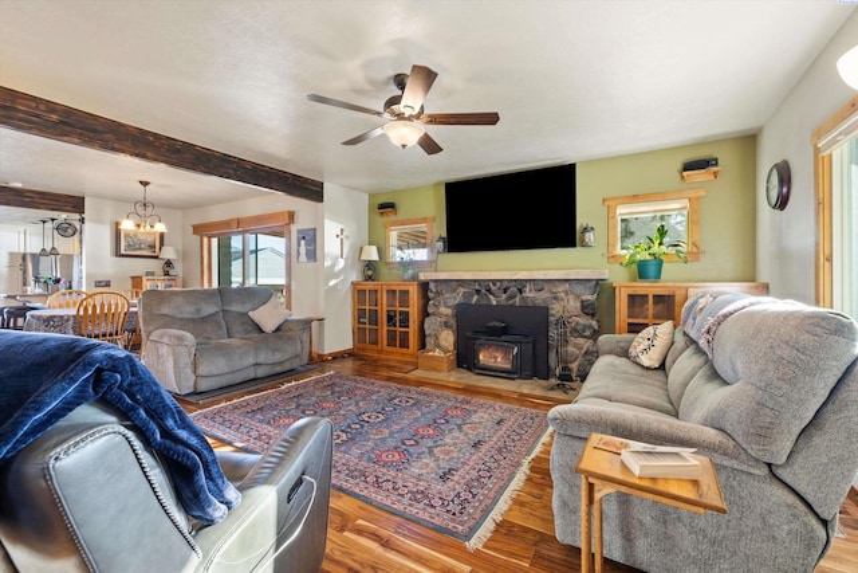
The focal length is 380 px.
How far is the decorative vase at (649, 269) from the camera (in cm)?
371.4
